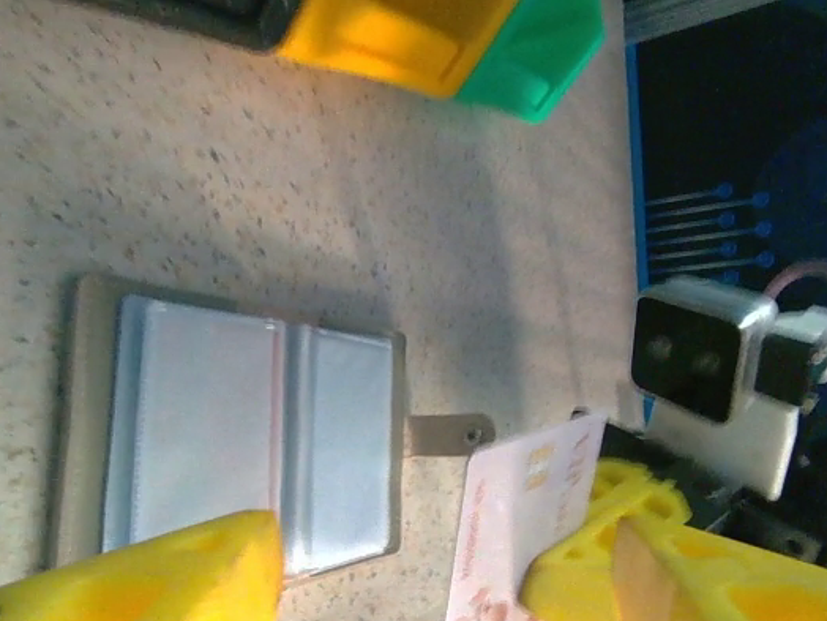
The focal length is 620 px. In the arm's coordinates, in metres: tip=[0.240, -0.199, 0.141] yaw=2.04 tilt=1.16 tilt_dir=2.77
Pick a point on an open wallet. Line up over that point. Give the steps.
Open wallet: at (250, 435)
Where the gripper would land: (17, 497)
Error right in the picture ≈ 0.068 m
Error up in the picture ≈ 0.017 m
Picture right, in the arm's axes = (cos(yaw), sin(yaw)) = (cos(2.04), sin(2.04)) = (-0.452, 0.892)
Picture up, in the arm's axes = (-sin(yaw), cos(yaw)) = (-0.892, -0.452)
Move = error right × picture right + error up × picture up = 0.068 × (-0.452, 0.892) + 0.017 × (-0.892, -0.452) = (-0.046, 0.053) m
New position = tip + move = (0.240, -0.199) + (-0.046, 0.053) = (0.194, -0.146) m
Distance to move = √((-0.046)² + 0.053²) = 0.070 m
Already lined up (within 0.02 m)? 0.070 ≥ 0.02, so no
